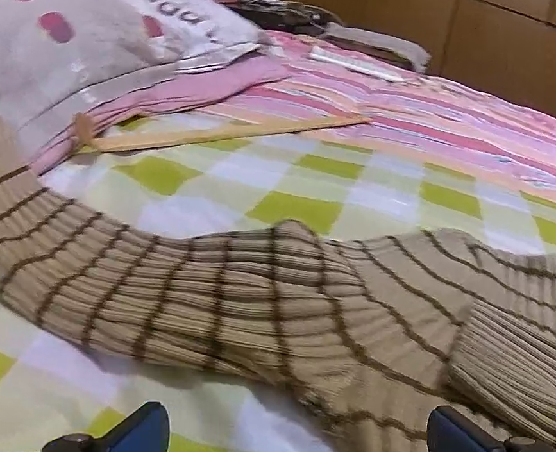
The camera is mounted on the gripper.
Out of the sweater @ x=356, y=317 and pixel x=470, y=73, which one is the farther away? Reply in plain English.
In terms of distance to the camera, between the sweater @ x=356, y=317 and pixel x=470, y=73 the larger belongs to pixel x=470, y=73.
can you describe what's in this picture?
a brown striped knit garment is spread out on a checked cloth, with a wooden stick, a pillow and pink striped fabric behind it, and gripper tips showing at the bottom edge.
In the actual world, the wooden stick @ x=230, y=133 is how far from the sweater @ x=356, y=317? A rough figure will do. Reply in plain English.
The wooden stick @ x=230, y=133 and the sweater @ x=356, y=317 are 31 centimeters apart.
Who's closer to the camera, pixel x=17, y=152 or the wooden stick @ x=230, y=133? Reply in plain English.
Comparing how far pixel x=17, y=152 and the wooden stick @ x=230, y=133 are from the camera, the nearer is pixel x=17, y=152.
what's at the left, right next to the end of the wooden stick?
a pale pillow with pink spots
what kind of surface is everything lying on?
it looks like a bed covered with a green and white checked cloth and a pink striped one.
